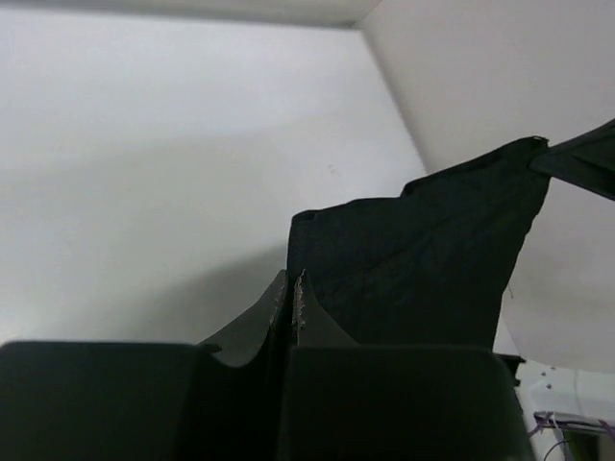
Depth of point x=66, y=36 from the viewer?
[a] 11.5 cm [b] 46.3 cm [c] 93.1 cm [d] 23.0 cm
b
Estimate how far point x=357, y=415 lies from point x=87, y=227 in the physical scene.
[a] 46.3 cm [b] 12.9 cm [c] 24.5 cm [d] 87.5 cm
a
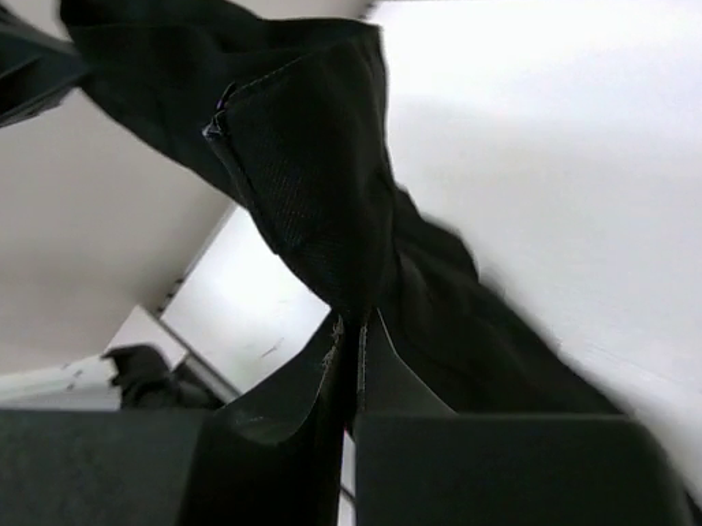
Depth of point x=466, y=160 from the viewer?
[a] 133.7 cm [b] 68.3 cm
b
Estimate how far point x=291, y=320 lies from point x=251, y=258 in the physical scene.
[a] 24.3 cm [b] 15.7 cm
b
